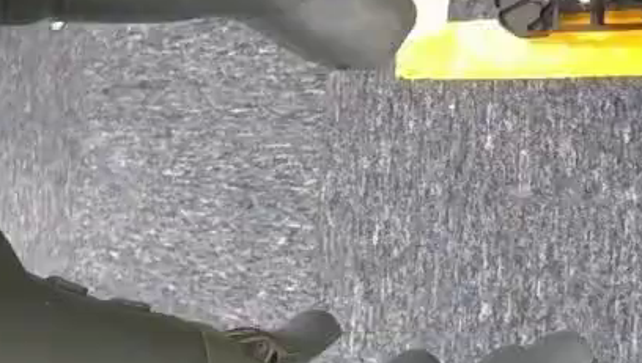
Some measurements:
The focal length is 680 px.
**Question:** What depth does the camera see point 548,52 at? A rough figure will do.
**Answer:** ~0.62 m

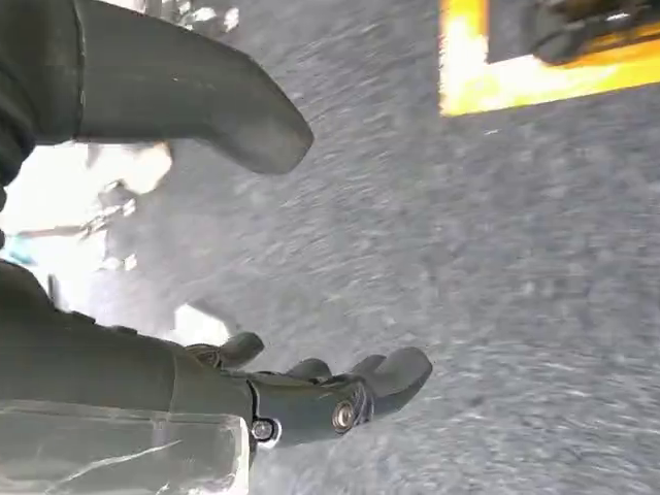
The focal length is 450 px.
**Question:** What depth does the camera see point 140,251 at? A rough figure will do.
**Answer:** ~1.43 m

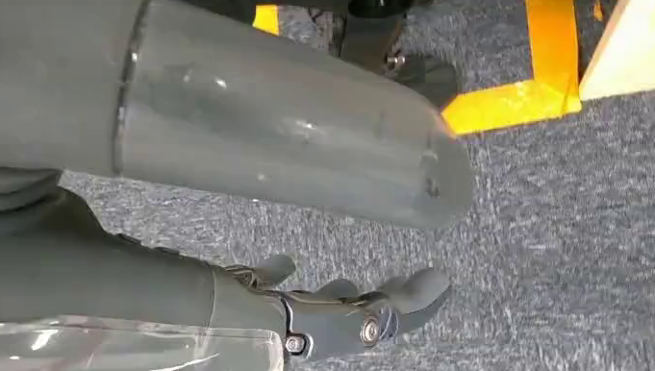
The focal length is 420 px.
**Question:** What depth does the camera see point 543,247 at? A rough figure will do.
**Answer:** ~0.56 m

